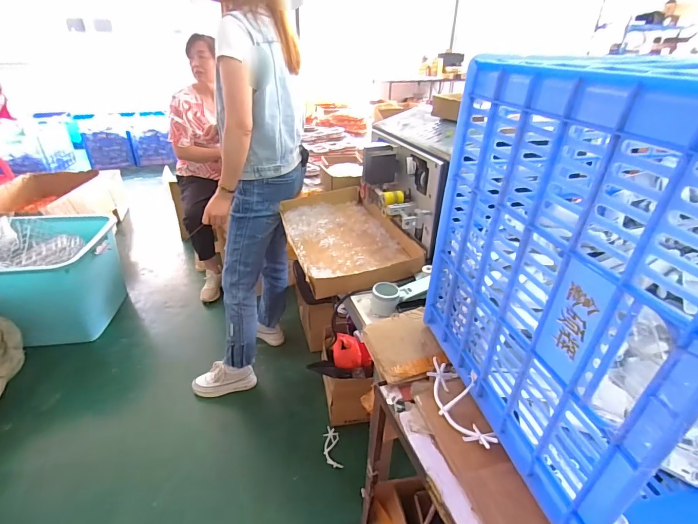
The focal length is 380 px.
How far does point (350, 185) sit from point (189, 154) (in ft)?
3.174

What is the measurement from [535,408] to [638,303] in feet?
0.639

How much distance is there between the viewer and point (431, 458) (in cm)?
52.2

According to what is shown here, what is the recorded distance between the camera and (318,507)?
1.071 meters

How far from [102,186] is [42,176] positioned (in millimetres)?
320

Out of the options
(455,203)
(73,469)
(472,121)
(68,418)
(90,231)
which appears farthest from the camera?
(90,231)

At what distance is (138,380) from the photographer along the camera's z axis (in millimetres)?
1472

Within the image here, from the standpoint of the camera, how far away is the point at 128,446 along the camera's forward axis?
1260mm

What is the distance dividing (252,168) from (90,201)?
1.430 m

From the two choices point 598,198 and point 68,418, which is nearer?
point 598,198

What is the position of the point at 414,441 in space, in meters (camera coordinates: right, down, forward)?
(0.094, 0.259, 0.543)

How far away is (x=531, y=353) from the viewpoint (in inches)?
17.50

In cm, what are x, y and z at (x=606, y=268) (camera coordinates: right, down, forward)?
(23.2, 0.6, 34.4)

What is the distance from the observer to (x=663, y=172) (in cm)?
29.1

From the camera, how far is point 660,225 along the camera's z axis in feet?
0.983

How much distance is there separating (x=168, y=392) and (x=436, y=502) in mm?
1283

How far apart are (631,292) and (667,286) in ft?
0.095

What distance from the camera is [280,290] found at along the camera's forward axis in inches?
61.10

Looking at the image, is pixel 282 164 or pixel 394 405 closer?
pixel 394 405

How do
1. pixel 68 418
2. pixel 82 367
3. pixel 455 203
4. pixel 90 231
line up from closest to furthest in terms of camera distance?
pixel 455 203 < pixel 68 418 < pixel 82 367 < pixel 90 231

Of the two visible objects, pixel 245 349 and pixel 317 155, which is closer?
pixel 245 349

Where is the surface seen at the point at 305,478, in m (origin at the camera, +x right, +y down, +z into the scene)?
(-0.136, 0.676, 1.162)

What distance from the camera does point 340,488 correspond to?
1.111 metres
